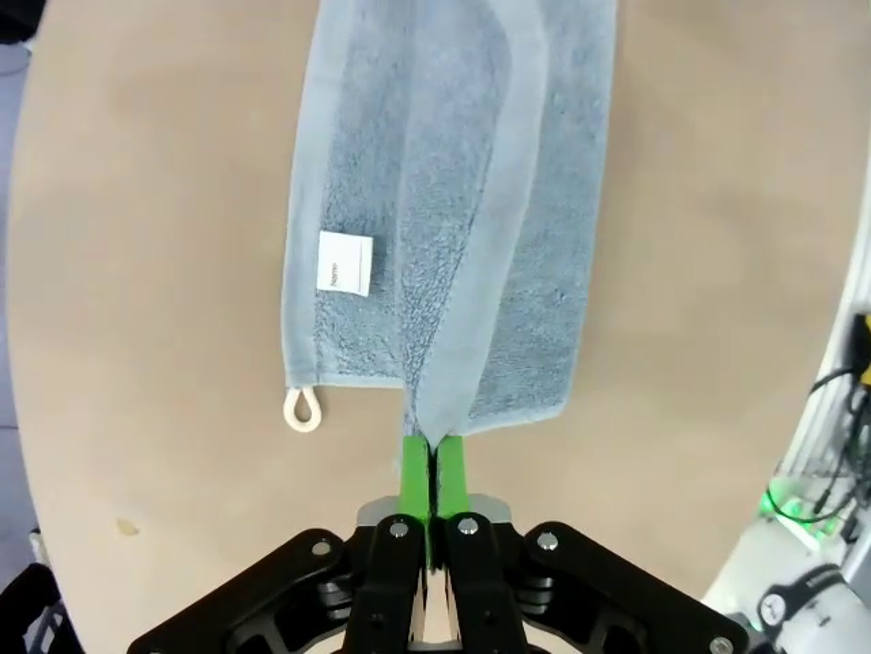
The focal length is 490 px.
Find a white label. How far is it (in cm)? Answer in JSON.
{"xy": [346, 263], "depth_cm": 25.7}
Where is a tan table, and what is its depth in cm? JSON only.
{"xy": [151, 273], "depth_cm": 25.6}
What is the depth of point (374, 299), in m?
0.264
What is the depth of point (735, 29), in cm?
22.5
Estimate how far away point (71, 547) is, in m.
0.317
